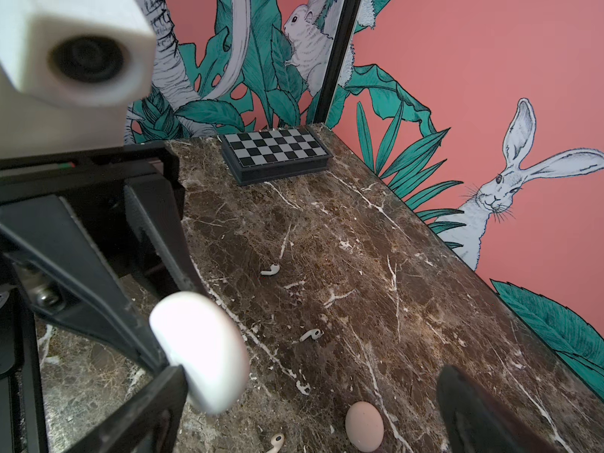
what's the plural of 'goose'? geese
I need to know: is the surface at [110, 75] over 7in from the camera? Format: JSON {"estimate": false}
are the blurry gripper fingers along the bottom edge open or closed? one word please open
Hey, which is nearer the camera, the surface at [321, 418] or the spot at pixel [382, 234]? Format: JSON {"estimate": "surface at [321, 418]"}
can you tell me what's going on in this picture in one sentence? a robot gripper on the left is by a smooth white rounded object over a veined stone table with small white earbuds, a pinkish oval thing and a checkered box on it, in front of a pink wall painted with animals and leaves.
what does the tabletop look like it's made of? it looks like polished brown stone, maybe marble, with pale veins.
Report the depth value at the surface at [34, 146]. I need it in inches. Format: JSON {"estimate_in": 4.4}
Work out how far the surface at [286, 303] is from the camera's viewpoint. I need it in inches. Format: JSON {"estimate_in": 16.1}
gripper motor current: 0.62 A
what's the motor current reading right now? 0.62 A
